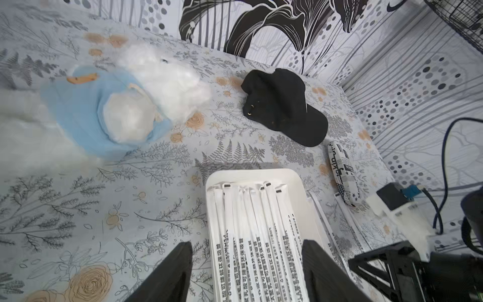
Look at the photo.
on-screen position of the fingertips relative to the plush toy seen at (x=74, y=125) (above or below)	below
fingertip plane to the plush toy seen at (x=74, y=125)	0.109 meters
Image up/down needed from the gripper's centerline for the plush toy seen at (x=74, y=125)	up
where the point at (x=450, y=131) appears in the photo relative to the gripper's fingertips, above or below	above
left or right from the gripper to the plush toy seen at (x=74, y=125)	left
